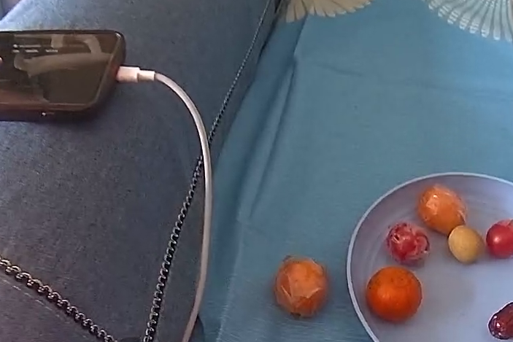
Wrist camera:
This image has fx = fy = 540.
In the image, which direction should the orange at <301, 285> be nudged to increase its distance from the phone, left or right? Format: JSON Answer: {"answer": "right"}
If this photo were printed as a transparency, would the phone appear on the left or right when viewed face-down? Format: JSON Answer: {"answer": "right"}
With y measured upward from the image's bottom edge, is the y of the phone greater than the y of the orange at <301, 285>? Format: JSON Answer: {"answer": "yes"}
